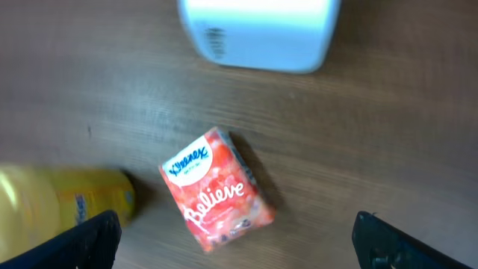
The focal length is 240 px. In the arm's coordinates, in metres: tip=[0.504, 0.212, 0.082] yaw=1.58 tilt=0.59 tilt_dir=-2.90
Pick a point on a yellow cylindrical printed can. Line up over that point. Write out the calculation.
Yellow cylindrical printed can: pixel (52, 198)
Spot straight below the gripper: (251, 201)
Offset right in the image ≈ -0.108 m
Offset up in the image ≈ 0.003 m
Image right, in the arm's axes = (cos(yaw), sin(yaw)) = (cos(1.58), sin(1.58)) = (-0.009, 1.000)
Image up, in the arm's axes = (-sin(yaw), cos(yaw)) = (-1.000, -0.009)
Move = offset right × image right + offset up × image up = -0.108 × (-0.009, 1.000) + 0.003 × (-1.000, -0.009) = (-0.002, -0.108) m
Goal = tip + move = (0.504, 0.212) + (-0.002, -0.108) = (0.502, 0.104) m
Length of the move = √((-0.002)² + (-0.108)²) = 0.108 m
Lined up before the move (within 0.02 m)? 0.108 ≥ 0.02, so no
